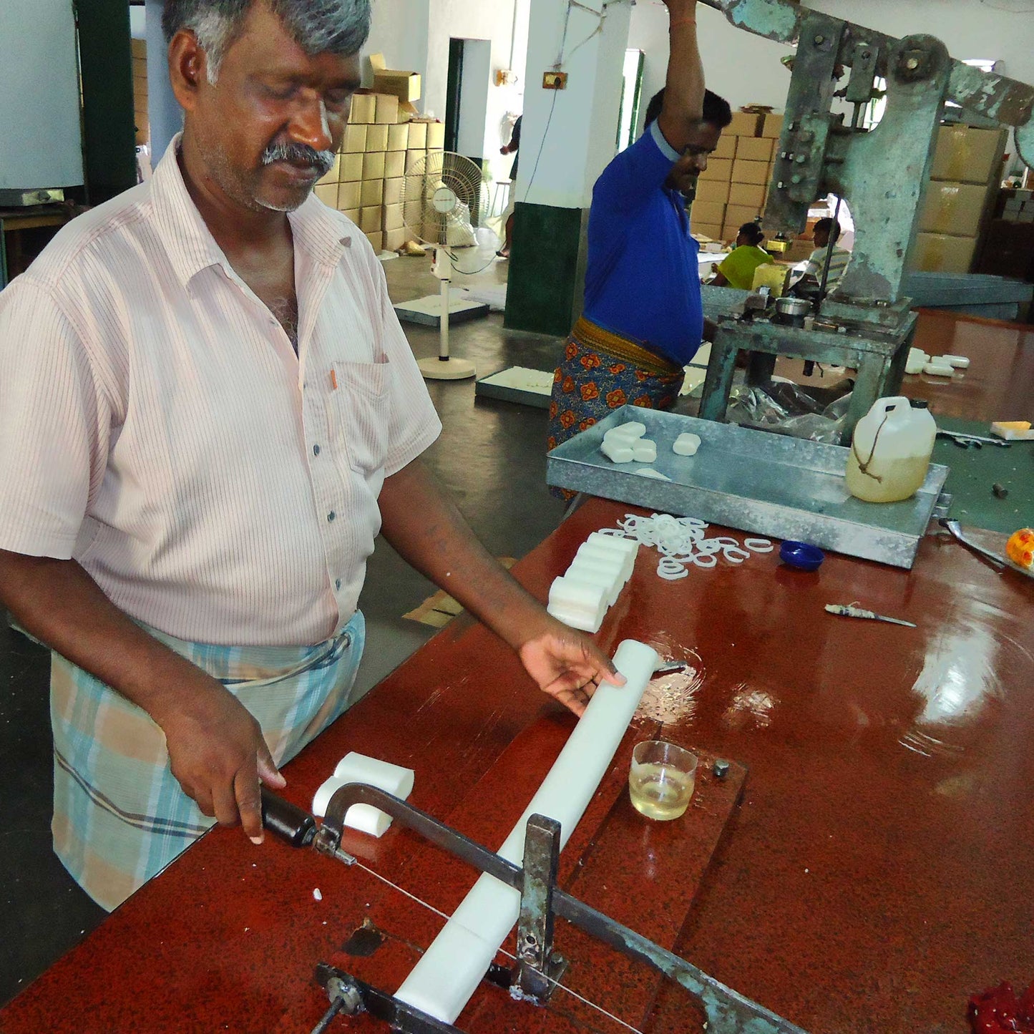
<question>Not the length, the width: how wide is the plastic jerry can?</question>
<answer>0.16 meters</answer>
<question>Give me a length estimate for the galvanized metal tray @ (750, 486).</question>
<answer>0.76 meters</answer>
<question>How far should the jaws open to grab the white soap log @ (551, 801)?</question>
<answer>0.07 meters</answer>
